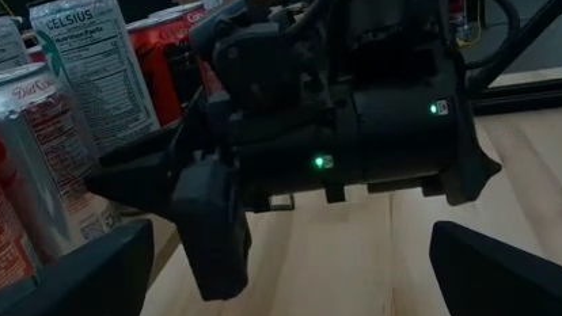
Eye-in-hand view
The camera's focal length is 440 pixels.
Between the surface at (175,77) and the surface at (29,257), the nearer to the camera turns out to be the surface at (29,257).
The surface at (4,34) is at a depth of 30 centimeters.
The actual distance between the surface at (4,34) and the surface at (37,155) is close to 13 centimeters.
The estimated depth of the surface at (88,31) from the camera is 28 centimeters.
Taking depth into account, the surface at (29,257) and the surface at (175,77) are 18 centimeters apart.
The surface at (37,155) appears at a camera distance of 23 centimeters.
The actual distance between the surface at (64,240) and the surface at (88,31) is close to 13 centimeters.
